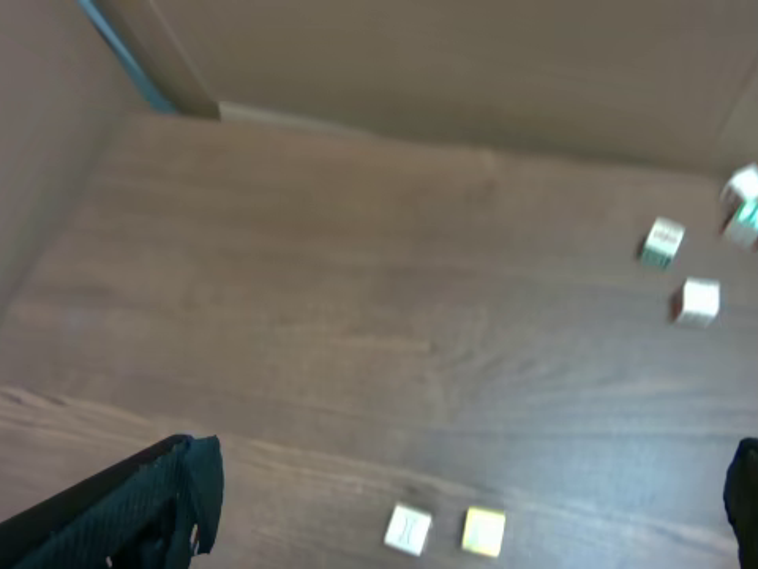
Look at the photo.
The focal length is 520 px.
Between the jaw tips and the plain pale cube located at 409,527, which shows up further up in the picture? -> The jaw tips.
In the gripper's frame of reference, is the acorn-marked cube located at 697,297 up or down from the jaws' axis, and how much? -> Down: 14.8 centimeters.
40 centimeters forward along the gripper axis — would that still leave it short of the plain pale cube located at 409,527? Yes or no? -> No.
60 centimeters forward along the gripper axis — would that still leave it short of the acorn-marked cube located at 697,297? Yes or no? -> No.
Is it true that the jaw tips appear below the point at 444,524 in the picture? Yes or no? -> No.
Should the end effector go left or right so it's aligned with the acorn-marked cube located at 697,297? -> Right.
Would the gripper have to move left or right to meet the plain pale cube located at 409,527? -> Left.
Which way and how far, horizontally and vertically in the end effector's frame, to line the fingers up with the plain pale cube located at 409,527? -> Left: 3.5 centimeters, then down: 27.6 centimeters.
